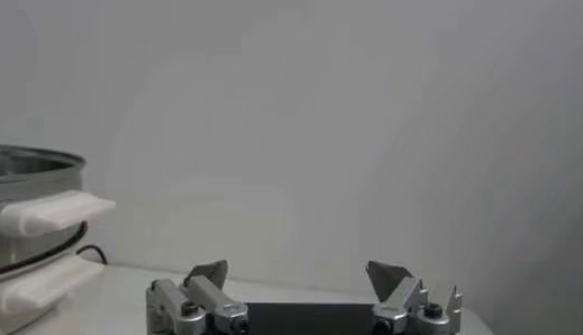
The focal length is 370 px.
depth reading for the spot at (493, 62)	57.4 cm
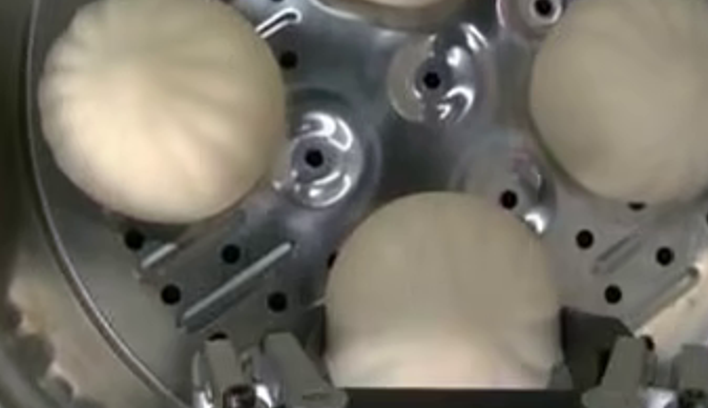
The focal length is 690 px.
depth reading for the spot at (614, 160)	22.1 cm
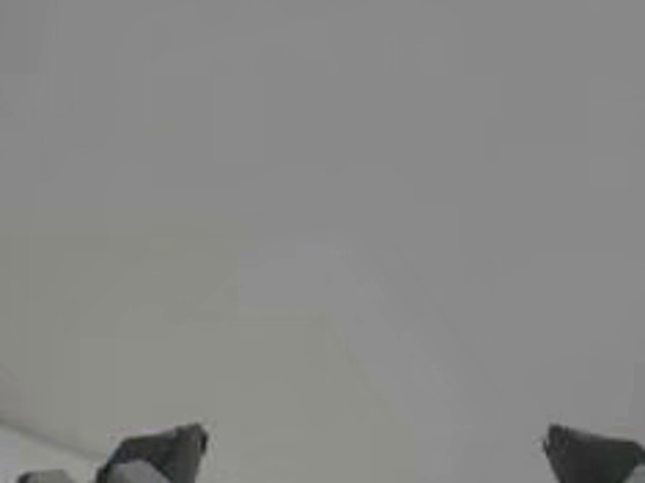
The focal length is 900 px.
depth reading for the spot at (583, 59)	50.7 cm
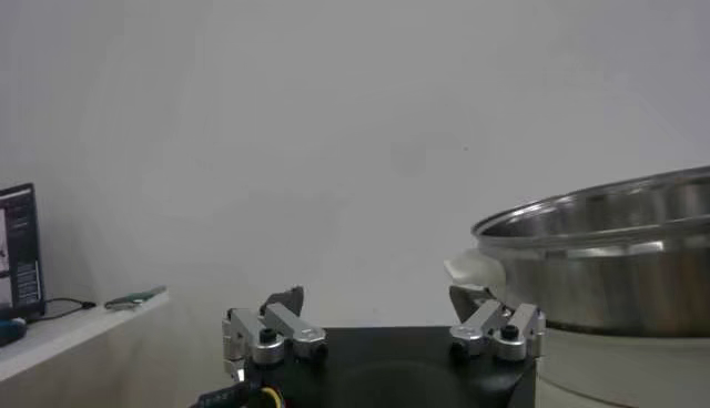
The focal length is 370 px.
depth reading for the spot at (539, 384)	31.1 cm
